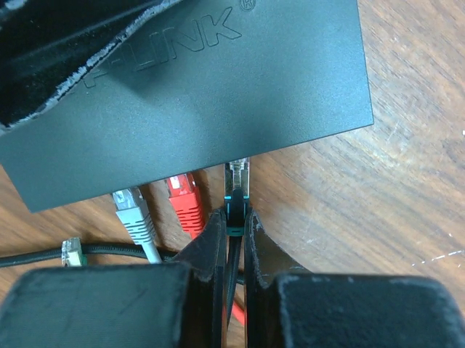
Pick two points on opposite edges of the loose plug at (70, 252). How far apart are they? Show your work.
Physical size: about 1.1 cm
Opposite edges: (62, 254), (81, 250)
Apparent size = sqrt((81 - 62)^2 + (254 - 250)^2) = 19 px
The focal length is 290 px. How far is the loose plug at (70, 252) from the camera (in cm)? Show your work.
Distance from the camera = focal length * physical size / apparent size = 290 * 1.1 / 19 = 16.8 cm
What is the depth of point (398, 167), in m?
0.14
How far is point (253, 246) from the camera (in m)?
0.10
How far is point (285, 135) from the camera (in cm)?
11.1
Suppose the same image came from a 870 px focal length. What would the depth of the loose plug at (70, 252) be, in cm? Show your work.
Distance from the camera = focal length * physical size / apparent size = 870 * 1.1 / 19 = 50.4 cm
